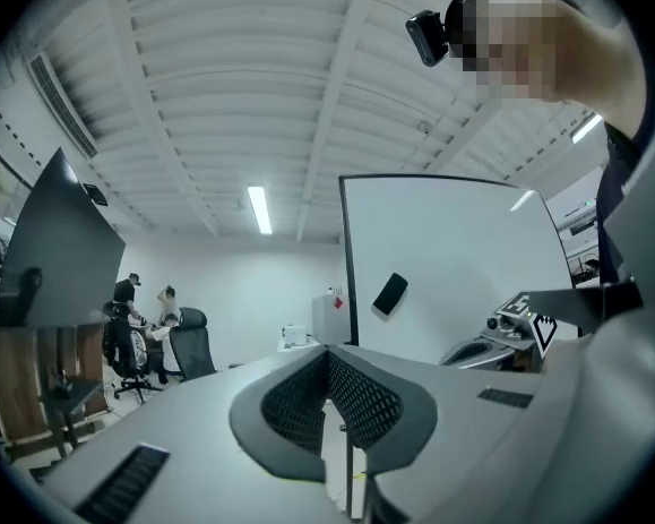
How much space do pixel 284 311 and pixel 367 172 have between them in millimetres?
2751

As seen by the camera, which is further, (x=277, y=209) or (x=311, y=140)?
(x=277, y=209)

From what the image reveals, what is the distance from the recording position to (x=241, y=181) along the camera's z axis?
2.12 meters

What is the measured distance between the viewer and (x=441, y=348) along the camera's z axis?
410 millimetres

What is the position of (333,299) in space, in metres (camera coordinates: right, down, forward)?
(0.093, 0.623, 2.810)

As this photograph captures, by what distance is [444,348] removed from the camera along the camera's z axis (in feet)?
1.34

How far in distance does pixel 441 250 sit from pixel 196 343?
1.66m

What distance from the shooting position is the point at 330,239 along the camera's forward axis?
382.0 centimetres

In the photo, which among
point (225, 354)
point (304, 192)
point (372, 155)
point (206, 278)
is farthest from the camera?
point (206, 278)

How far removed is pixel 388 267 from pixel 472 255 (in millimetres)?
317

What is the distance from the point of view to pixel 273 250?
3.47 metres

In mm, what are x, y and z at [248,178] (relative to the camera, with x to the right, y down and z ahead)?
(-1088, -1147, 2081)

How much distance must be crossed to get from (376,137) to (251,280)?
3.12m

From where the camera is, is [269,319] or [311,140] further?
[269,319]

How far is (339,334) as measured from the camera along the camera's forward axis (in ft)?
8.71

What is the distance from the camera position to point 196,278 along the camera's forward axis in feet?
9.71

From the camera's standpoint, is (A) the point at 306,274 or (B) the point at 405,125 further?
(A) the point at 306,274

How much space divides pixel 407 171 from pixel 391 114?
91.0 centimetres

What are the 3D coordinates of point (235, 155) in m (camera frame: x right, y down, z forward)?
(-1.092, -1.263, 1.690)

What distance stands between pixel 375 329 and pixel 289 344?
2032 millimetres

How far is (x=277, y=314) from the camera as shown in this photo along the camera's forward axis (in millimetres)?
3115

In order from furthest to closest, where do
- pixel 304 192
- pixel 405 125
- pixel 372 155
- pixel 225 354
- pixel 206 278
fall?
pixel 206 278 > pixel 225 354 > pixel 304 192 > pixel 372 155 > pixel 405 125

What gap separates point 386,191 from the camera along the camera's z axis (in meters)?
0.58
